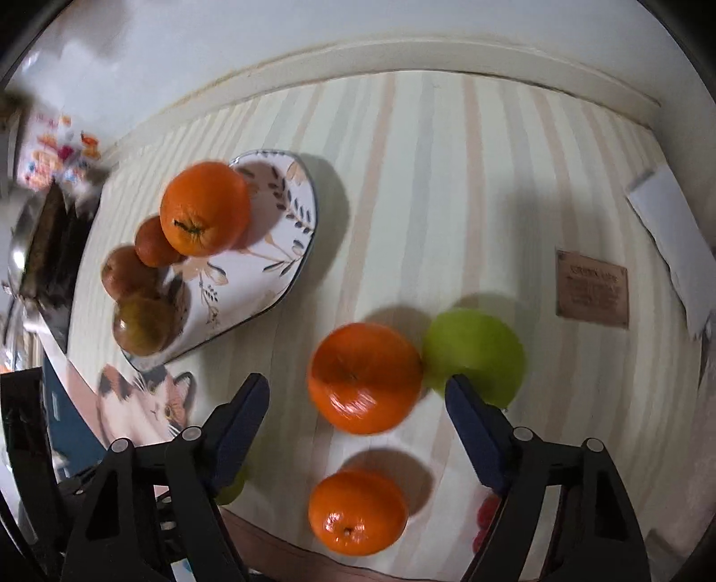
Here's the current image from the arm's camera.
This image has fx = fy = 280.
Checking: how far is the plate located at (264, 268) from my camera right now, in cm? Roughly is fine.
Measured from the camera, the plate located at (264, 268) is 21 cm away.
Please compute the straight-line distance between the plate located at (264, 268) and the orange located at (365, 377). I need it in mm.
The estimated distance from the orange located at (365, 377) to the plate located at (264, 268) is 124 mm.
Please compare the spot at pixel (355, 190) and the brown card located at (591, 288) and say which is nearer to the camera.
Depth-wise, of the spot at pixel (355, 190) and the brown card located at (591, 288), the nearer is the brown card located at (591, 288).
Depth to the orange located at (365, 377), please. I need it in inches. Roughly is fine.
From the viewpoint of this photo, the orange located at (365, 377) is 5 in away.
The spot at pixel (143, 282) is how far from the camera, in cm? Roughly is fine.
Measured from the camera, the spot at pixel (143, 282) is 22 cm away.
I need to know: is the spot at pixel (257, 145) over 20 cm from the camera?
Yes.
